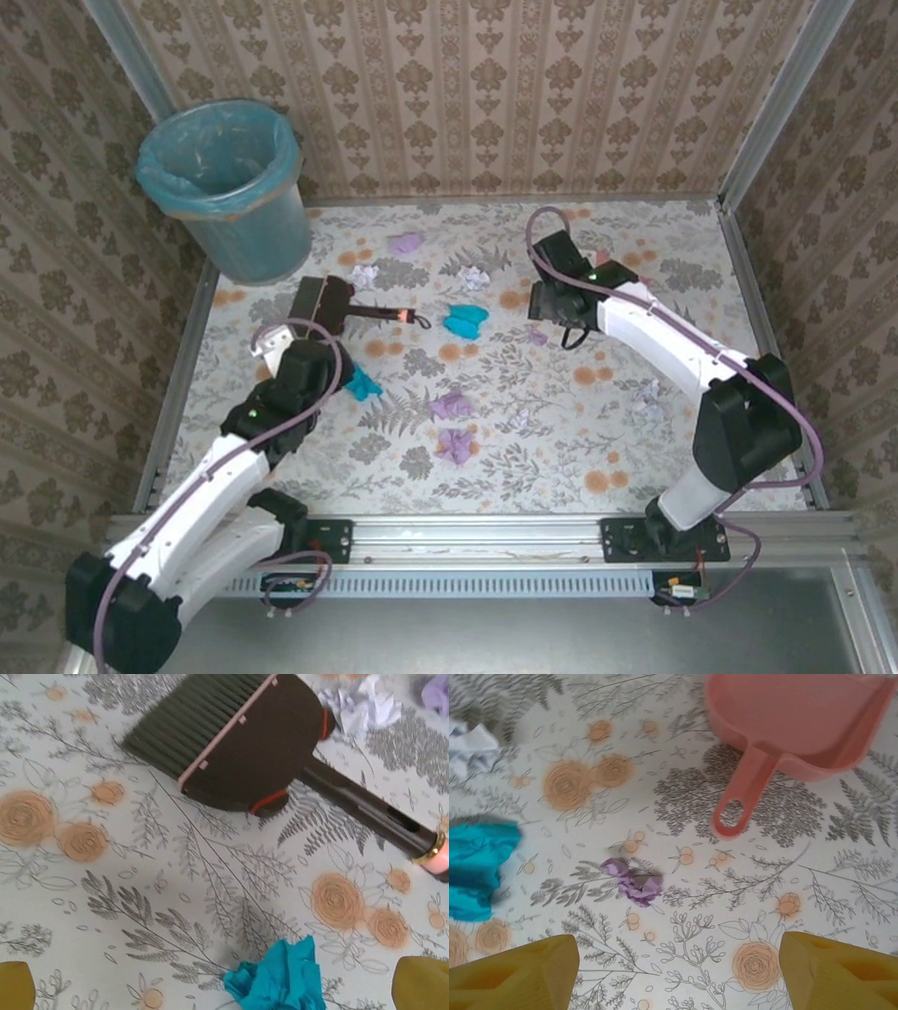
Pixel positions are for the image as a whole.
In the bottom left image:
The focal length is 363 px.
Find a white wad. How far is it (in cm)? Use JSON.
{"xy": [361, 704], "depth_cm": 28.8}
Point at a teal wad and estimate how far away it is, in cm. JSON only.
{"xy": [286, 999], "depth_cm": 19.5}
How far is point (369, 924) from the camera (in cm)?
25.1
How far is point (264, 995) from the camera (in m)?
0.199
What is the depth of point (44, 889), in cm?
21.5
